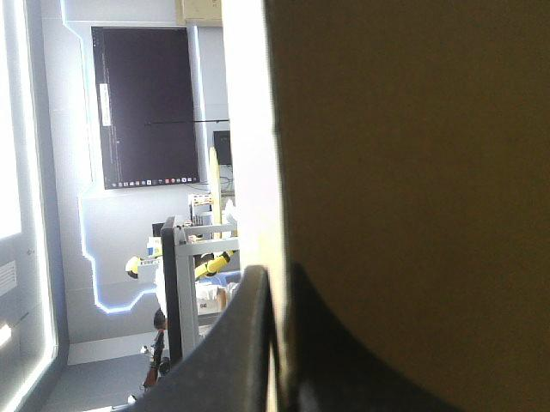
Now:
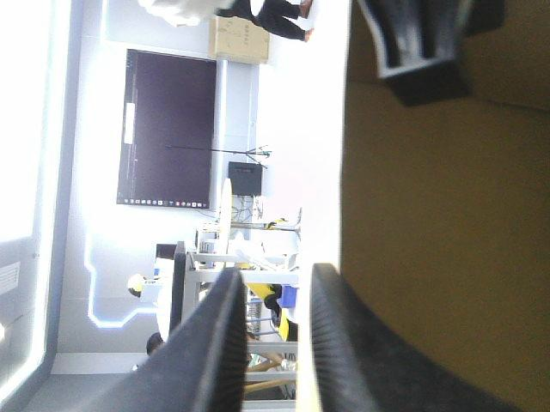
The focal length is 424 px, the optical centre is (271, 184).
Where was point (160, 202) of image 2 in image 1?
[149, 182]
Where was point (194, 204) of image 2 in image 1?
[184, 179]
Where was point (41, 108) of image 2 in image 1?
[10, 100]
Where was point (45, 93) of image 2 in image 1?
[11, 84]
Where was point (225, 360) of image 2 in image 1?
on the gripper
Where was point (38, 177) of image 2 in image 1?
[19, 172]
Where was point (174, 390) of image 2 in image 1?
on the gripper
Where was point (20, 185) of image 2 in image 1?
out of view
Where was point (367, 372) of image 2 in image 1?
on the gripper
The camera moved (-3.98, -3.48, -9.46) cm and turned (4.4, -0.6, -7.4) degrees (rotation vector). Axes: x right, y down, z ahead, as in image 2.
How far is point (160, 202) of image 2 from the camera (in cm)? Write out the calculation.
Same point in image 1: (149, 182)
Lens distortion: small
Corrected for the turn = (149, 182) rotated by (-4.4, 0.6, 7.4) degrees = (153, 199)
Parallax in x = 153 − 160 = -7 px, too small to triangulate
Depth by eye ≈ 448.4 cm
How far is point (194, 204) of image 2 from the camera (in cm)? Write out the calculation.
Same point in image 1: (184, 179)
Lens distortion: small
Corrected for the turn = (184, 179) rotated by (-4.4, 0.6, 7.4) degrees = (188, 201)
Parallax in x = 188 − 194 = -6 px, too small to triangulate
Depth by eye ≈ 454.1 cm
